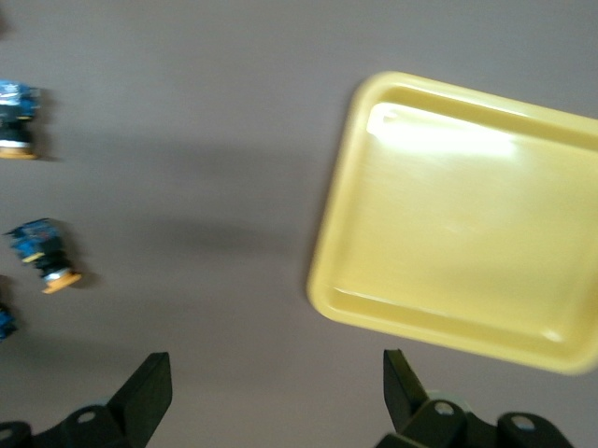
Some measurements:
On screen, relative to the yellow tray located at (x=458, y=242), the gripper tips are lower.
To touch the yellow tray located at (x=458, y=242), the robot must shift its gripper 18.8 cm right, 1.3 cm up and 23.8 cm forward.
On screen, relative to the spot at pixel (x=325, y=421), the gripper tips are higher.
